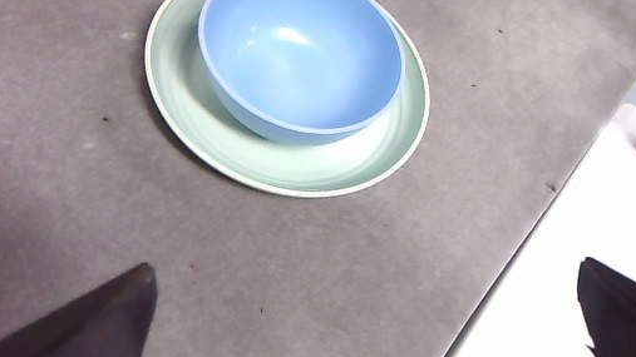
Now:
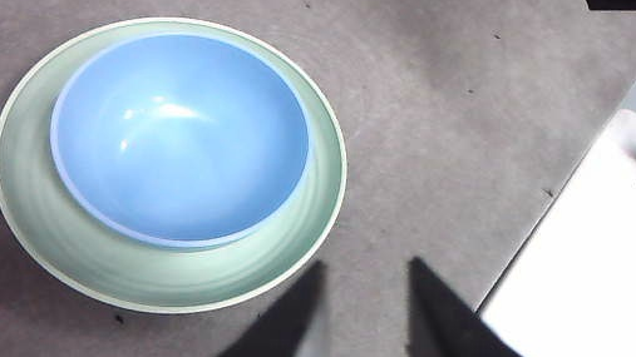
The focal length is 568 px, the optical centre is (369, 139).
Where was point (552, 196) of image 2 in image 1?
[555, 190]
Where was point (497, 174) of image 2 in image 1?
[499, 169]
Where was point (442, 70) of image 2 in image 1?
[444, 64]
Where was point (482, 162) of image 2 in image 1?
[484, 156]
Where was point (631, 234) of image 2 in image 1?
[634, 228]
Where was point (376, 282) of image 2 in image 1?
[379, 276]
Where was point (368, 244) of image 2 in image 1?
[370, 238]
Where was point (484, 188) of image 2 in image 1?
[487, 182]
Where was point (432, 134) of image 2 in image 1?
[434, 128]
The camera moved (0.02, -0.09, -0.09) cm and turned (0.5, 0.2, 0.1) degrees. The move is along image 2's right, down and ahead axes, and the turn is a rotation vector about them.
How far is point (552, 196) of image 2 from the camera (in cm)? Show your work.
Same point in image 1: (555, 190)
Lens distortion: small
Corrected for the turn = (555, 190) rotated by (-0.5, -0.2, -0.1) degrees = (553, 195)
Disparity in x = 553 - 552 = 1 px, too small to triangulate
Depth by eye: about 46.0 cm
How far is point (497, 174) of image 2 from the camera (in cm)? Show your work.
Same point in image 1: (499, 169)
Lens distortion: small
Corrected for the turn = (499, 169) rotated by (-0.5, -0.2, -0.1) degrees = (497, 174)
Disparity in x = 497 - 497 = 0 px, too small to triangulate
Depth by eye: about 45.1 cm
